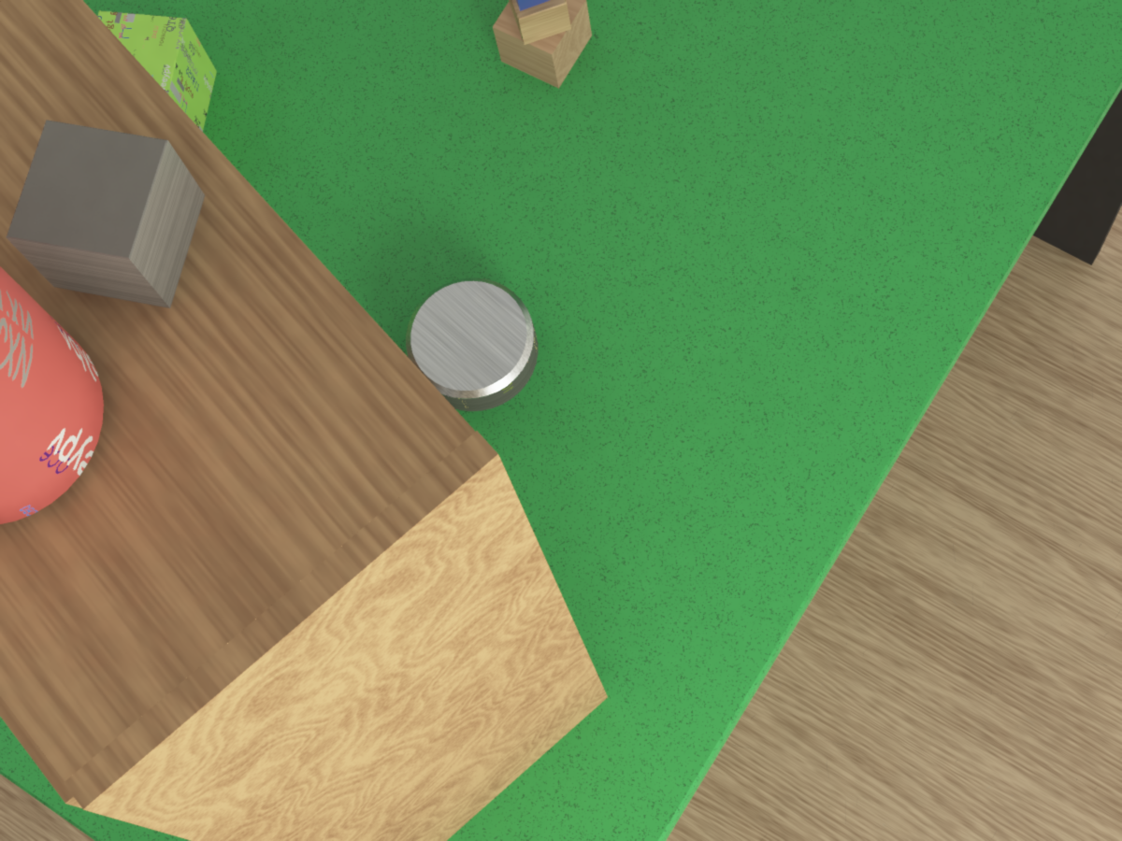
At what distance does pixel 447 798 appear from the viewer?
3.293ft

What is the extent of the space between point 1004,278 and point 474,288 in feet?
1.170

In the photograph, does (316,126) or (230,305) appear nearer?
(230,305)

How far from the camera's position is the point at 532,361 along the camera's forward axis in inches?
46.14

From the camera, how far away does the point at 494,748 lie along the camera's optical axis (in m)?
0.991

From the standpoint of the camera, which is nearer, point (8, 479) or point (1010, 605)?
point (8, 479)

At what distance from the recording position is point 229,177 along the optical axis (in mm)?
663

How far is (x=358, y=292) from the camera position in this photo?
121.9 centimetres

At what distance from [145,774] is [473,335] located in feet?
1.924

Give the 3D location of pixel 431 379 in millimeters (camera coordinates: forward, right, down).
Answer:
(1157, -84, -27)

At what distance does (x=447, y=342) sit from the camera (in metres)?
1.164

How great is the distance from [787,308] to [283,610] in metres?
0.643

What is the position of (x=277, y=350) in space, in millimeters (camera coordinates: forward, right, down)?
(639, -102, -25)

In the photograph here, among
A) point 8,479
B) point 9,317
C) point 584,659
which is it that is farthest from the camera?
point 584,659

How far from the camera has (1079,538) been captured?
2.029 metres

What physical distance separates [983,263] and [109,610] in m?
0.736

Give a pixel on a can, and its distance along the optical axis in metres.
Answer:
(473, 343), 1.162 metres

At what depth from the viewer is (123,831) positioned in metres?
1.120
